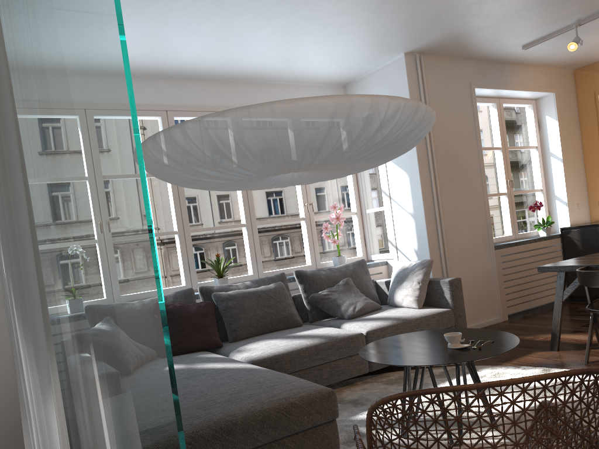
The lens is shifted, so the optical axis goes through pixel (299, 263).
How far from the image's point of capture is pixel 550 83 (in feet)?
20.2

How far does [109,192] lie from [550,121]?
6.52m

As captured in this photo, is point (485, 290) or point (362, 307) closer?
point (362, 307)

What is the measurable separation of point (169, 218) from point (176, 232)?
51.2m

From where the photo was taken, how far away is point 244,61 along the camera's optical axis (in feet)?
15.1

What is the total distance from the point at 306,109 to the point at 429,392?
1111 mm

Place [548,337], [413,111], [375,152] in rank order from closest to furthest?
[413,111] < [375,152] < [548,337]

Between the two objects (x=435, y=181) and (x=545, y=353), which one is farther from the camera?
(x=435, y=181)

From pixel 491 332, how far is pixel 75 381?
2.20 meters

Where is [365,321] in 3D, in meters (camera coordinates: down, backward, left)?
(0.46, -4.14, -0.53)

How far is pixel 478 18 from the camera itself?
4.34m

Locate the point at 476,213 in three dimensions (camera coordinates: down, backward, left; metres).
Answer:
(-0.52, -5.39, -1.84)

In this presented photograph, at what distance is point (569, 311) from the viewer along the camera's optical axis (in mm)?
5556

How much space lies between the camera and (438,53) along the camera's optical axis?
5093 mm

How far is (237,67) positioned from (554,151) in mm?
3996

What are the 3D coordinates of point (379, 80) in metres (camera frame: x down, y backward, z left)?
(-1.87, -5.28, -0.82)

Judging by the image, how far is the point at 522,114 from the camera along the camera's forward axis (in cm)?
4965

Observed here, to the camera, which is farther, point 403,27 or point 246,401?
point 403,27

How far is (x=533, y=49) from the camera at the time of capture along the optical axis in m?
5.37

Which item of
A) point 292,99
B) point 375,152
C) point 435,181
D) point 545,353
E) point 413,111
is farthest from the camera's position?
point 435,181

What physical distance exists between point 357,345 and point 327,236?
188 cm

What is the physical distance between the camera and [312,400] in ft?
7.96

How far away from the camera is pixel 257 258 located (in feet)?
16.7
